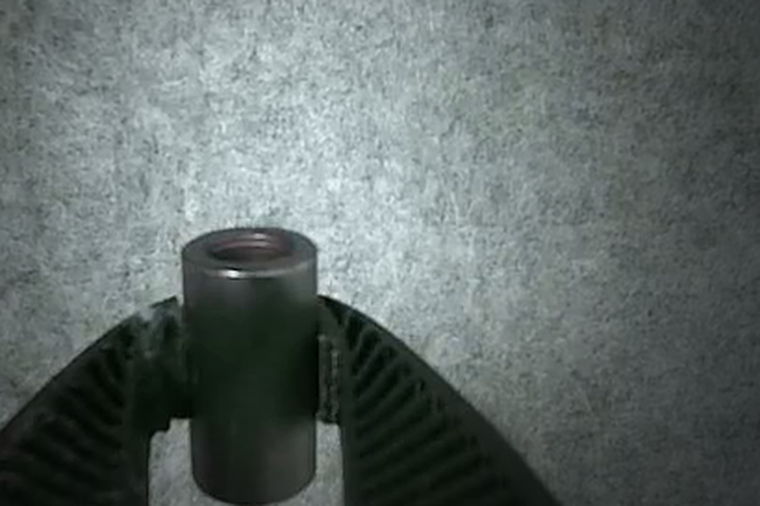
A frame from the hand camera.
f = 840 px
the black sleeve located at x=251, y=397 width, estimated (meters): 0.020
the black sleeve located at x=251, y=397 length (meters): 0.044
